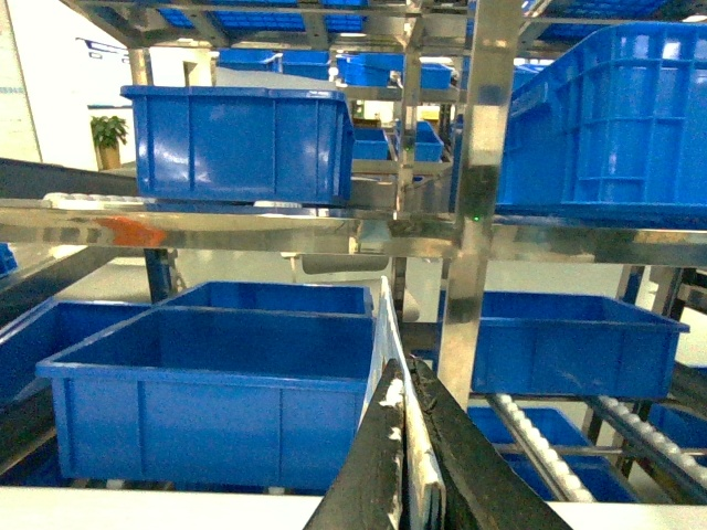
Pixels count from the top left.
Given the point at (72, 368) and the point at (213, 155), return the one closer to the camera.
I'd say the point at (72, 368).
In three-dimensional space, how far apart are the point at (52, 262) and the point at (454, 483)? Answer in meters.
About 0.988 metres, straight-line.
Please report the distance between the lens and the point at (42, 319). Answer in meters.
Somewhere near 1.310 metres.
